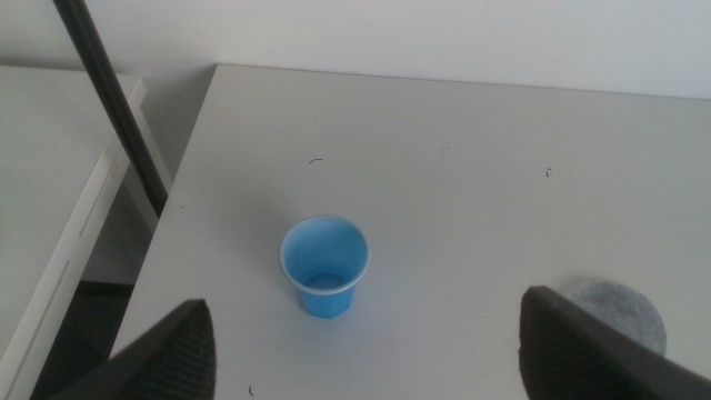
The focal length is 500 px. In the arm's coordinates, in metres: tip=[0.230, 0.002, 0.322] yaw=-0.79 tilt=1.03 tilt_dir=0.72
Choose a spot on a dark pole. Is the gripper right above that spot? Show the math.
Dark pole: at (117, 111)
Spot straight below the gripper: below the picture
Error right in the picture ≈ -0.187 m
Error up in the picture ≈ 0.275 m
Picture right, in the arm's axes = (cos(yaw), sin(yaw)) = (cos(-0.79), sin(-0.79)) = (0.704, -0.710)
Picture up, in the arm's axes = (-sin(yaw), cos(yaw)) = (0.710, 0.704)
Move = error right · picture right + error up · picture up = -0.187 · (0.704, -0.710) + 0.275 · (0.710, 0.704) = (0.064, 0.326) m
New position = tip + move = (0.230, 0.002) + (0.064, 0.326) = (0.294, 0.328) m
Distance to move = √(0.064² + 0.326²) = 0.332 m
Lined up (within 0.02 m)? 0.332 ≥ 0.02, so no
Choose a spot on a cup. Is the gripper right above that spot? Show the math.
Cup: at (323, 267)
Spot straight below the gripper: below the picture
Error right in the picture ≈ -0.011 m
Error up in the picture ≈ 0.191 m
Picture right, in the arm's axes = (cos(yaw), sin(yaw)) = (cos(-0.79), sin(-0.79)) = (0.704, -0.710)
Picture up, in the arm's axes = (-sin(yaw), cos(yaw)) = (0.710, 0.704)
Move = error right · picture right + error up · picture up = -0.011 · (0.704, -0.710) + 0.191 · (0.710, 0.704) = (0.128, 0.142) m
New position = tip + move = (0.230, 0.002) + (0.128, 0.142) = (0.358, 0.144) m
Distance to move = √(0.128² + 0.142²) = 0.191 m
Lined up (within 0.02 m)? 0.191 ≥ 0.02, so no
